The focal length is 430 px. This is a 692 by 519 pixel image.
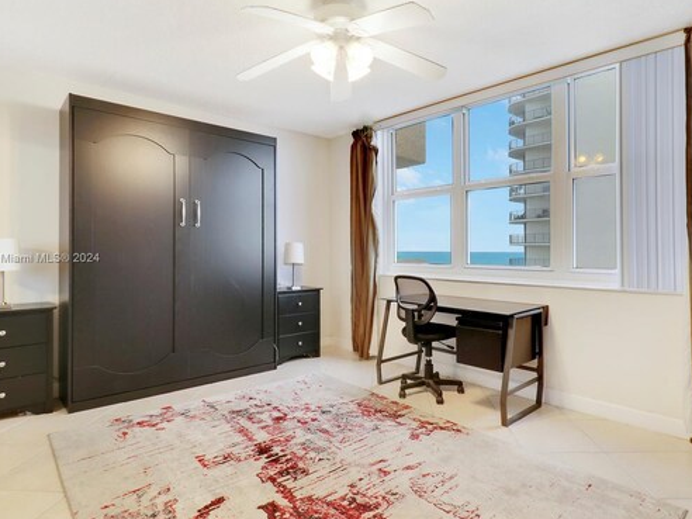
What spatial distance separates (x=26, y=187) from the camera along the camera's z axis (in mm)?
3374

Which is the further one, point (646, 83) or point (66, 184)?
point (66, 184)

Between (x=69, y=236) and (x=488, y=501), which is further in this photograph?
(x=69, y=236)

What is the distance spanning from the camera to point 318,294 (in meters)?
4.63

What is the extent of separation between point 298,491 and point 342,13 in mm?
2426

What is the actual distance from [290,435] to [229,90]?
112 inches

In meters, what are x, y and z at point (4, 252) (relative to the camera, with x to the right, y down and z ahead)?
(-2.33, -0.05, 3.06)

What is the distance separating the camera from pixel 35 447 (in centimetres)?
262

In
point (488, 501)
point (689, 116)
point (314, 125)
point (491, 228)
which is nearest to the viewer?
point (488, 501)

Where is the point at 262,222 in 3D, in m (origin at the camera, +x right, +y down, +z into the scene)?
(-0.78, -0.35, 4.09)

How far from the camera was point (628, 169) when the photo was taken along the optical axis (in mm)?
2801

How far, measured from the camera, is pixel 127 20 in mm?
2608

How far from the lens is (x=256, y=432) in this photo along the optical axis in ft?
9.02

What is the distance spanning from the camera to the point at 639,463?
7.44 feet

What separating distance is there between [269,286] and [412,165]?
1.98 meters

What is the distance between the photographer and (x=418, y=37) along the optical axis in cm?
272

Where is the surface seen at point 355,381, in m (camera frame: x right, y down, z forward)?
(0.09, 1.10, 3.83)

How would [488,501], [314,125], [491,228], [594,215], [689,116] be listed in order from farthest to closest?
[314,125] → [491,228] → [594,215] → [689,116] → [488,501]

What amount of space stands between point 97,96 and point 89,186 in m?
0.98

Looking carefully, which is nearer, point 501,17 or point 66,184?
point 501,17

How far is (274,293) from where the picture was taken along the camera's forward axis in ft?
13.7

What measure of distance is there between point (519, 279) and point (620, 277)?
0.80 metres

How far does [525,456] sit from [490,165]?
8.13ft
